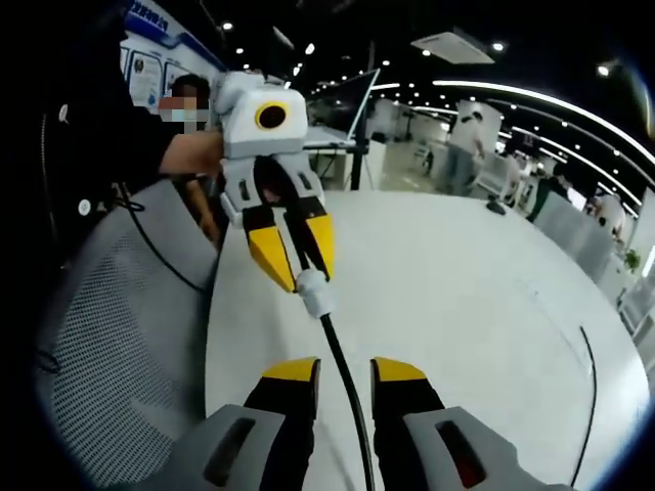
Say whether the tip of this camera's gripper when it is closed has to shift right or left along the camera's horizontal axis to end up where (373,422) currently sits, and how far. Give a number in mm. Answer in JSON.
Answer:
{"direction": "right", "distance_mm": 32}

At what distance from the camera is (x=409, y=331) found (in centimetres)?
25.1

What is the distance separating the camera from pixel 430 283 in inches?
12.92

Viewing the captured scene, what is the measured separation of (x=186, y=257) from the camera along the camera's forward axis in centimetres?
26.2

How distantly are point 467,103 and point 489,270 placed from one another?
19.186 ft

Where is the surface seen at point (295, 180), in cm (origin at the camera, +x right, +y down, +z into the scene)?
(-3.5, -6.5, 18.1)

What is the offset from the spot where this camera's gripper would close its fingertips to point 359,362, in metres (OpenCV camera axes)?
(0.023, 0.057, 0.088)

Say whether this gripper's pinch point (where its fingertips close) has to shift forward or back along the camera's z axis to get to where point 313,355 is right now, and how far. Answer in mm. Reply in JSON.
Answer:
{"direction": "forward", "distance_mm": 91}

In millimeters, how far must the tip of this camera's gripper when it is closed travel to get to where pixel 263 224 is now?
103

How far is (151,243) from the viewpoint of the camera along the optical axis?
19.7cm

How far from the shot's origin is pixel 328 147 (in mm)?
554

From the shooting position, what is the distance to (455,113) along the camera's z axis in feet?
13.34

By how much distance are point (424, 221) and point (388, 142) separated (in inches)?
219.10

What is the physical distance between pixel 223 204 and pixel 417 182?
156.10 inches

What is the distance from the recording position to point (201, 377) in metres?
0.18

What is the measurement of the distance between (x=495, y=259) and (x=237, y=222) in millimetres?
527

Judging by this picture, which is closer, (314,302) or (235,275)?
(314,302)

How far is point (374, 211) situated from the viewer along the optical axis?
0.54m

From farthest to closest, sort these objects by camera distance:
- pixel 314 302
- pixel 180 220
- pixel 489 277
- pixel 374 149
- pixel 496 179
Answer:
1. pixel 496 179
2. pixel 374 149
3. pixel 489 277
4. pixel 180 220
5. pixel 314 302

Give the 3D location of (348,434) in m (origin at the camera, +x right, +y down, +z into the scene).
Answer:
(0.012, 0.165, 0.147)

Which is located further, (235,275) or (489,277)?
(489,277)

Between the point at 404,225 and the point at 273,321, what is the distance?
14.67 inches

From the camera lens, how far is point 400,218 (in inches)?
20.52

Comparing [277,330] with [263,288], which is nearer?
[277,330]

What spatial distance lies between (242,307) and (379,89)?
6314 mm

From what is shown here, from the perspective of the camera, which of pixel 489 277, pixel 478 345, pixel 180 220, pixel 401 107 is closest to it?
pixel 478 345

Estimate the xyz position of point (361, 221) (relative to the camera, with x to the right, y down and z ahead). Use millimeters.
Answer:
(60, -73, 482)
